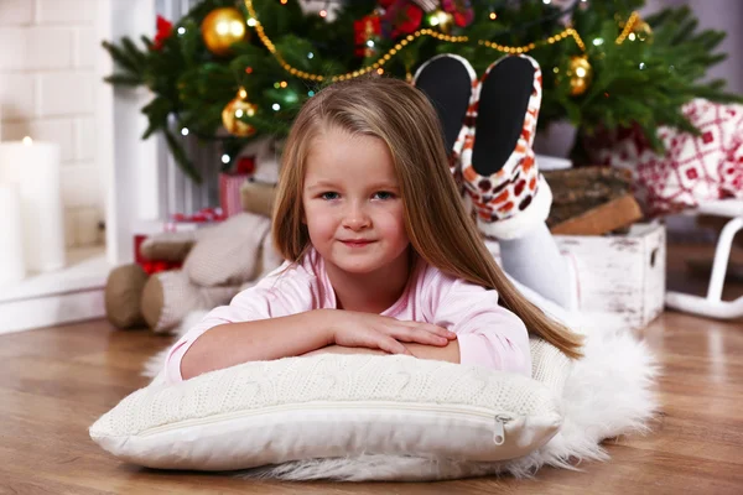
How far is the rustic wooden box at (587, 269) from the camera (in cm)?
214.8
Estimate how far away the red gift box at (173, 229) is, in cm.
241.6
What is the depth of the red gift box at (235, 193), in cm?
248.2
